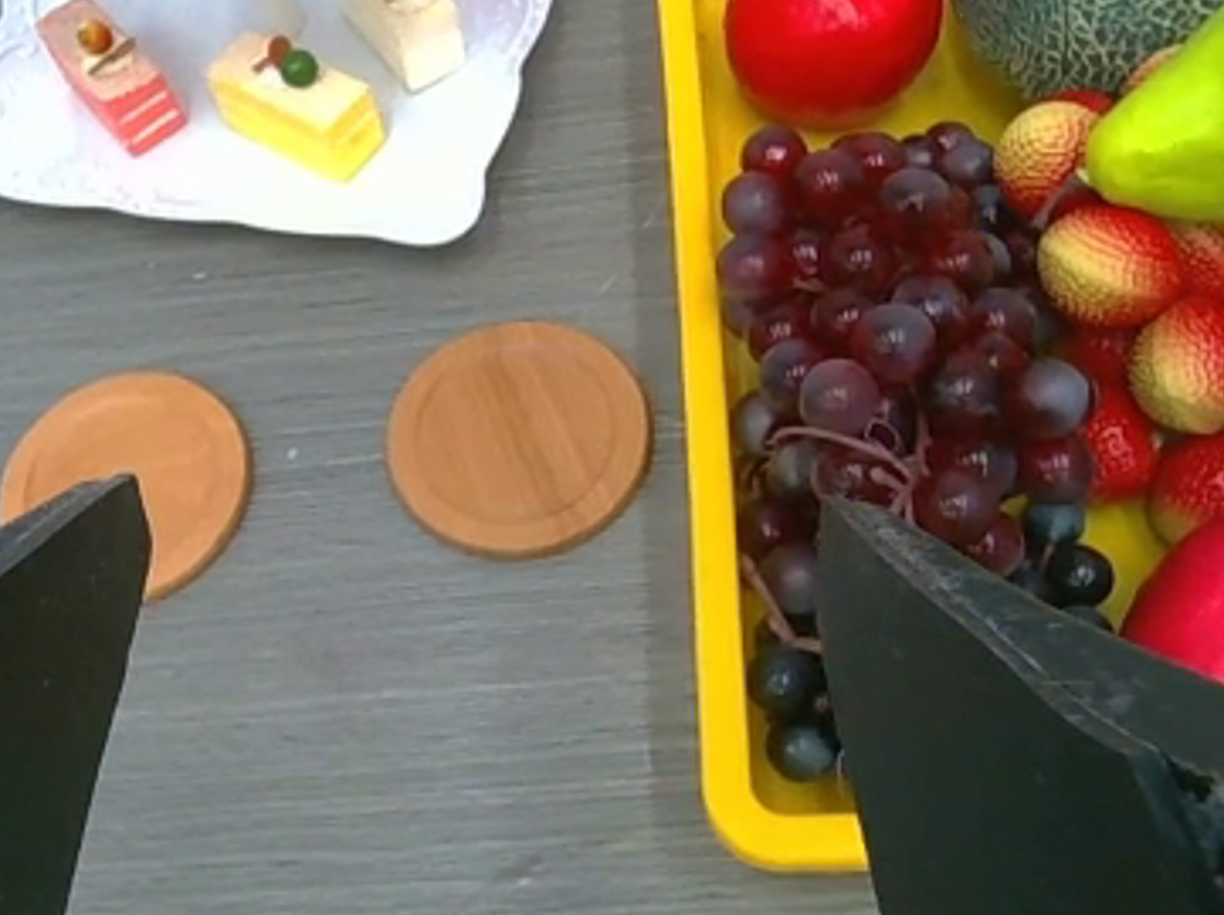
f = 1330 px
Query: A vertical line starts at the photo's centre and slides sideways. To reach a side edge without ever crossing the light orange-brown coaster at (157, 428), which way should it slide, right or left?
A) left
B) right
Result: B
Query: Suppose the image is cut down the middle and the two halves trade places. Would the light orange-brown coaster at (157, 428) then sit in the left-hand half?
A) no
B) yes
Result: A
